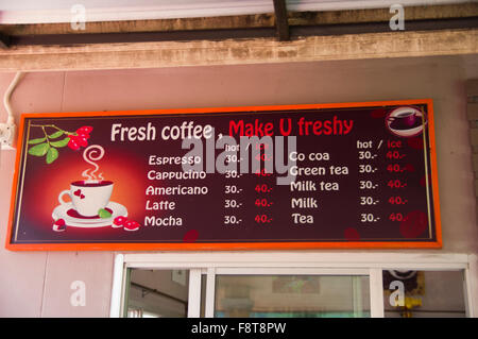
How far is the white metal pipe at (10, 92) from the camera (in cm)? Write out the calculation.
Edge pixels: (17, 71), (7, 122)
Actual size: about 39.4 cm
Size in the image = sqrt((17 - 7)^2 + (122 - 71)^2) = 52 px
Focal length: about 600 px
Distance = focal length * actual size / size in the image = 600 * 39.4 / 52 = 454.6 cm
